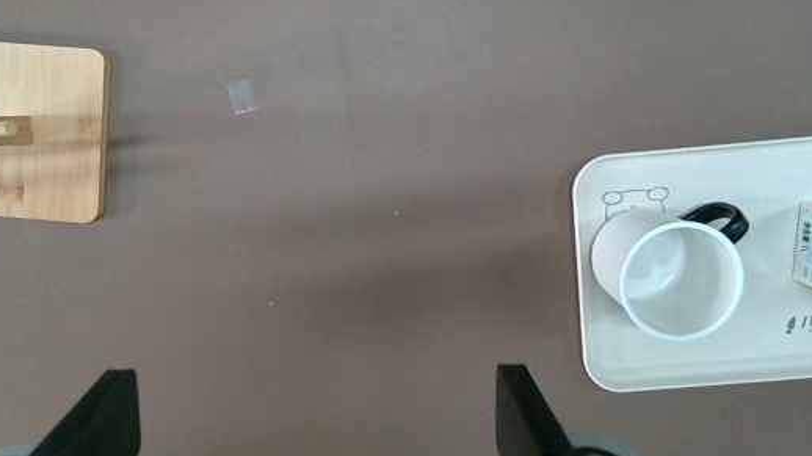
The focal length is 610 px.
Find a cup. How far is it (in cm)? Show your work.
Location: (673, 270)
Endpoints: (668, 217), (677, 340)
Apparent size = sqrt((677 - 668)^2 + (340 - 217)^2) = 123 px
Physical size ≈ 10.1 cm
Depth = focal length * physical size / apparent size = 610 * 10.1 / 123 = 50.1 cm
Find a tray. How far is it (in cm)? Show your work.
Location: (790, 331)
Endpoints: (711, 146), (729, 382)
Apparent size = sqrt((729 - 711)^2 + (382 - 146)^2) = 237 px
Physical size ≈ 22.0 cm
Depth = focal length * physical size / apparent size = 610 * 22.0 / 237 = 56.6 cm
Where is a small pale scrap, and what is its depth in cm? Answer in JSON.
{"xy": [240, 90], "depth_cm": 55.0}
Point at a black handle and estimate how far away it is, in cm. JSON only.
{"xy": [718, 210], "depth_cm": 52.2}
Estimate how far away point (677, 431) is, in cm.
56.2
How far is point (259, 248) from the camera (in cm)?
56.0
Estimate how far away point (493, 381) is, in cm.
56.3
